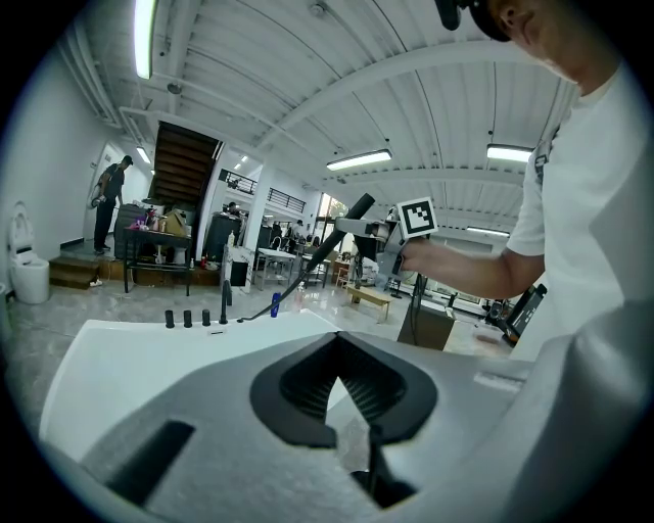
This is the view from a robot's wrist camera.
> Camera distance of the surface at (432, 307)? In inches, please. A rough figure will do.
~58 inches.
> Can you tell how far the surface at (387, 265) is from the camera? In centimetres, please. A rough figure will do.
~30 centimetres.
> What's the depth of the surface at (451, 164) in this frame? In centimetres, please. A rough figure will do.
~192 centimetres.
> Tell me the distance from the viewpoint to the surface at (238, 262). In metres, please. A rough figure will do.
~2.35 metres.
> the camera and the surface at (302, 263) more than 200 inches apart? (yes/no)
No.
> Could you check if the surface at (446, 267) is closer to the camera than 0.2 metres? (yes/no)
No.
